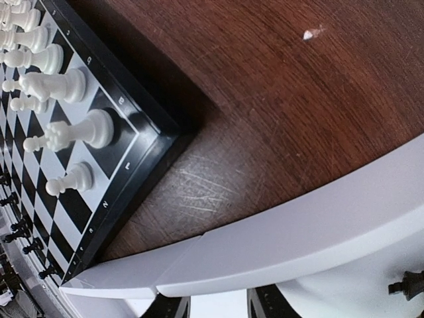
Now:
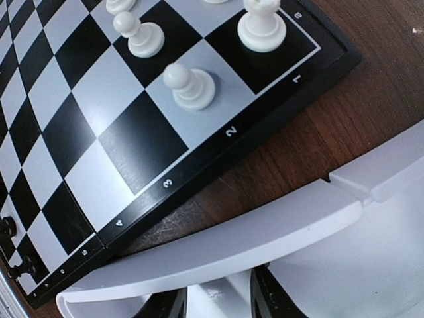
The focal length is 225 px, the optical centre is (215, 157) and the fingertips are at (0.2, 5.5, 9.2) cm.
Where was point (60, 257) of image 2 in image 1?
[66, 264]
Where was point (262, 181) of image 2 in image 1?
[150, 228]
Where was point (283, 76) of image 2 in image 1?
[120, 164]
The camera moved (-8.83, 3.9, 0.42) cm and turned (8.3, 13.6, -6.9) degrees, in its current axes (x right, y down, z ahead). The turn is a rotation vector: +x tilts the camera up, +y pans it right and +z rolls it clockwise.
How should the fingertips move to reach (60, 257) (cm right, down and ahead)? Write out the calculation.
Match in image 1: (66, 264)
Lens distortion: too large to triangulate
Depth ≈ 10.2 cm
Right of the camera ≈ -9.1 cm
Down from the camera ≈ 5.9 cm
From the fingertips = (right, down, depth) - fingertips = (-9.1, 5.9, 10.2) - (0.2, 5.5, 9.2) = (-9.3, 0.4, 1.0) cm
Between the fingers? no
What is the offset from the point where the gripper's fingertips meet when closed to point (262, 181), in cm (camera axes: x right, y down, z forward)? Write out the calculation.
Match in image 1: (150, 228)
Lens distortion: small
Without the rotation = (150, 228) rotated by (-8.3, -13.6, 6.9) degrees = (68, 263)
Shift in x = 68 - 262 = -194 px
Pixels from centre = 68 - 215 = -147 px
Depth = (focal length × move right - pixels from centre × move ahead) / shift = (225 × (-8.83) - (-147) × 0.42) / (-194) = (-1986.75 - (-61.74)) / (-194) = -1925.01 / (-194) = 9.9 cm
Right of the camera = (x - centre x) × depth / focal length = (262 - 215) × 9.9 / 225 = 2.1 cm
Down from the camera = (y - centre y) × depth / focal length = (181 - 157) × 9.9 / 225 = 1.1 cm
From the fingertips = (right, down, depth) - fingertips = (2.1, 1.1, 9.9) - (0.2, 5.5, 9.2) = (1.9, -4.4, 0.7) cm
Between the fingers? no
